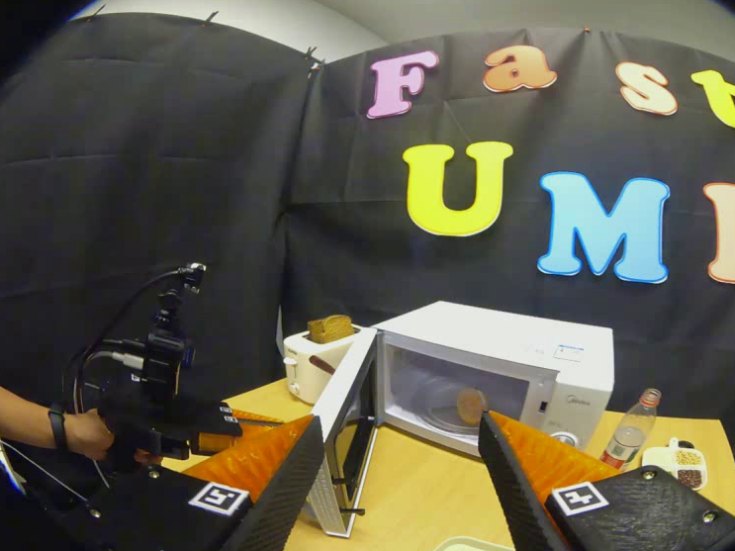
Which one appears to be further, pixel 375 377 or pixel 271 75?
pixel 271 75

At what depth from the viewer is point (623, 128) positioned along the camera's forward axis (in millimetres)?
520

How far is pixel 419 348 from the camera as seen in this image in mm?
498

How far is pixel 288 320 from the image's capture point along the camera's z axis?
1.112 meters

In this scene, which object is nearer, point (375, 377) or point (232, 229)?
point (375, 377)

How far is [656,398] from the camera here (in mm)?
267

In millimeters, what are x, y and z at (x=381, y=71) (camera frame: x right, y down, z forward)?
(24, -875, 958)

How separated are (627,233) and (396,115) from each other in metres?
0.821

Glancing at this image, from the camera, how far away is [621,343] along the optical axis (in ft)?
1.821

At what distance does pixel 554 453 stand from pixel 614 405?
2.540 ft

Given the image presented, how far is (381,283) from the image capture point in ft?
3.239

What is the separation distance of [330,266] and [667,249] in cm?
100.5

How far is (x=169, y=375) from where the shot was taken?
246 millimetres

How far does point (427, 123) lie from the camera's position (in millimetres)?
873

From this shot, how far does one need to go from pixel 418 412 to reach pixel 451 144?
80.3 cm

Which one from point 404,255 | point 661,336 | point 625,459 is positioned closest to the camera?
point 625,459

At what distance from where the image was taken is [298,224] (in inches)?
43.48

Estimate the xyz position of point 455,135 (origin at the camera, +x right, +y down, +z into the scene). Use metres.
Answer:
(0.247, -0.475, 0.820)

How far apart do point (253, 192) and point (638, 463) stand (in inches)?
54.68

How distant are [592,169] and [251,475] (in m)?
0.867

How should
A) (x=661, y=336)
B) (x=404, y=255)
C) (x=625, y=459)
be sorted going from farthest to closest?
(x=404, y=255) > (x=661, y=336) > (x=625, y=459)

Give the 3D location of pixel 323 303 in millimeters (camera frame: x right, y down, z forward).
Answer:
(-150, 106, 1066)
